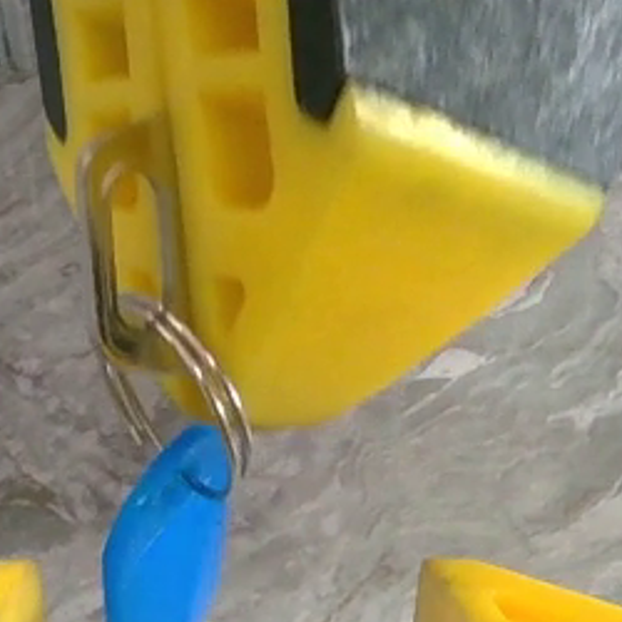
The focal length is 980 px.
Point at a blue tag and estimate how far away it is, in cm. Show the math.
Position in the image: (165, 538)
Opposite edges: (102, 557), (219, 568)
Apparent span = √((219 - 102)² + (568 - 557)²) = 118 px
Real span ≈ 1.3 cm
Distance from the camera = focal length × real span / apparent span = 980 × 1.3 / 118 = 10.8 cm
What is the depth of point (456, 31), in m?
0.079
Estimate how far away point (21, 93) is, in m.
0.813
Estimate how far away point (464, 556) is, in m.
0.404
